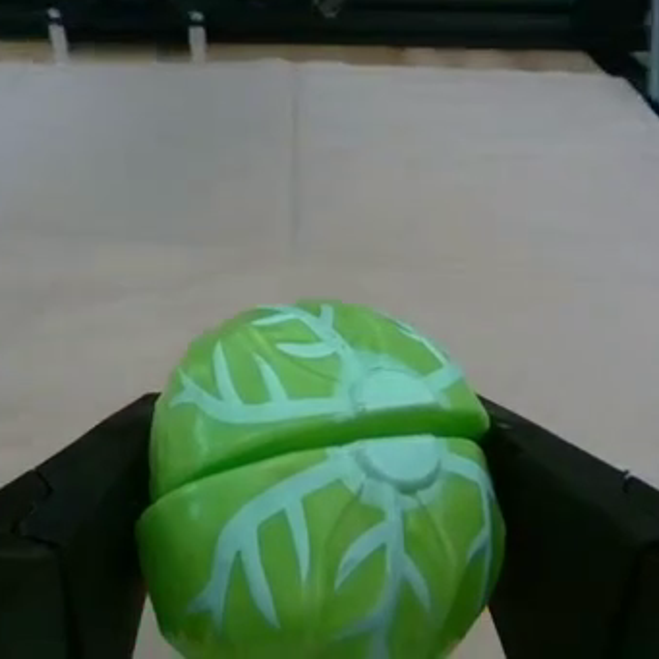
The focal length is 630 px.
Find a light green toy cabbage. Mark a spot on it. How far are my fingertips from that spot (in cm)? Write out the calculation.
Where the fingertips would meet: at (313, 427), depth ≈ 11.0 cm
Light green toy cabbage: at (319, 526), depth ≈ 6.6 cm
Ahead = object depth - fingertip depth = 6.6 - 11.0 = -4.4 cm
Right of the fingertips ≈ -0.3 cm
Down from the fingertips ≈ 0.3 cm
Straight-line distance = √(ahead² + right² + down²) = √((-4.4)² + (-0.3)² + 0.3²) = 4.4 cm
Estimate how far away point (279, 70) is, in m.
0.44
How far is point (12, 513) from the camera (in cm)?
6.6
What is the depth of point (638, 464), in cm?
19.8
